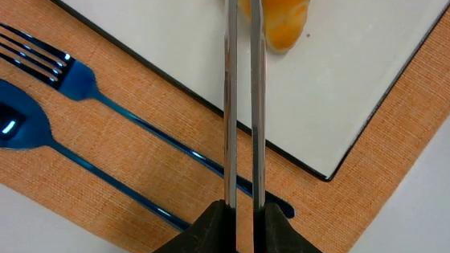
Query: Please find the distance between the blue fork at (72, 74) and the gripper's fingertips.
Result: 14 cm
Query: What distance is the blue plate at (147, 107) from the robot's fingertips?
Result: Blue plate not found
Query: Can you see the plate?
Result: Yes
